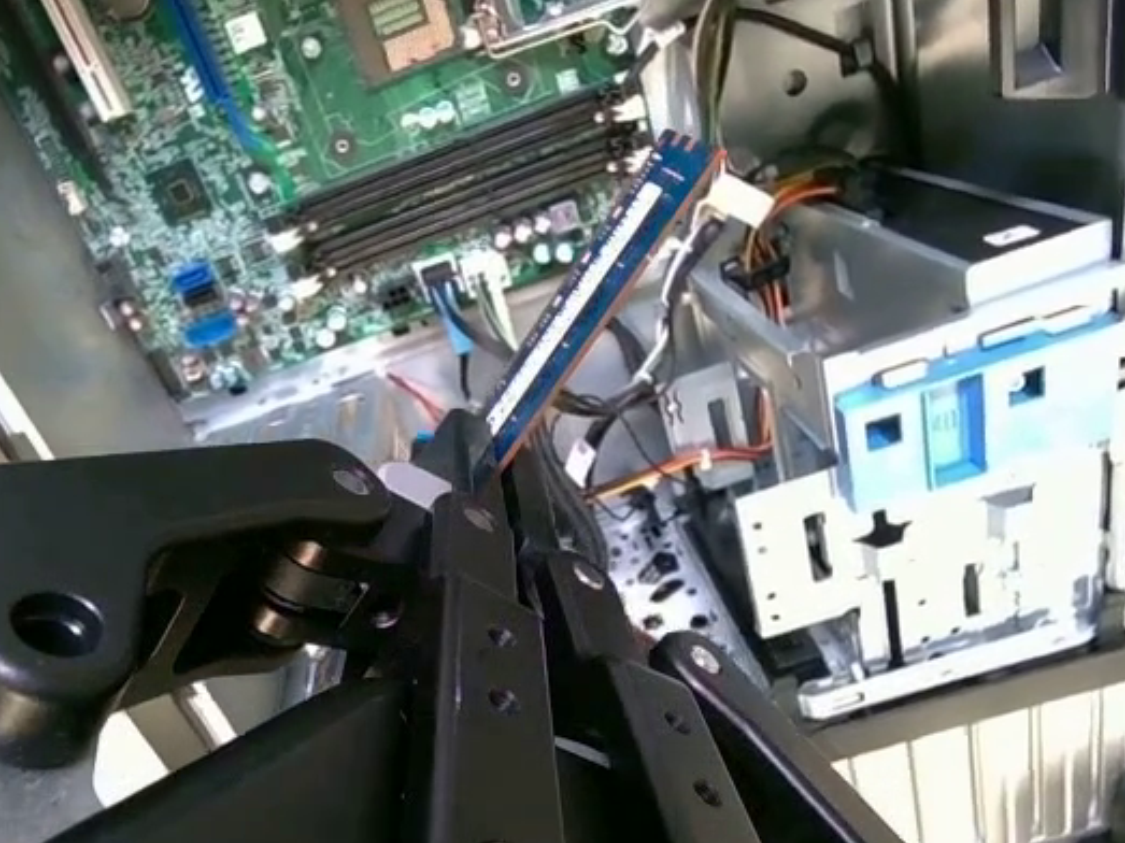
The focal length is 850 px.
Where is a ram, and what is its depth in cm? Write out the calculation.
Position in the image: (592, 280)
Edges: (490, 428), (700, 139)
Span in the image = √((700 - 490)² + (428 - 139)²) = 357 px
True span ≈ 5.6 cm
Distance = focal length · true span / span in the image = 850 · 5.6 / 357 = 13.3 cm
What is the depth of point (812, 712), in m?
0.313
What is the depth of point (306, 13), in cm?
33.1
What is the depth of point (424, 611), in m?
0.098
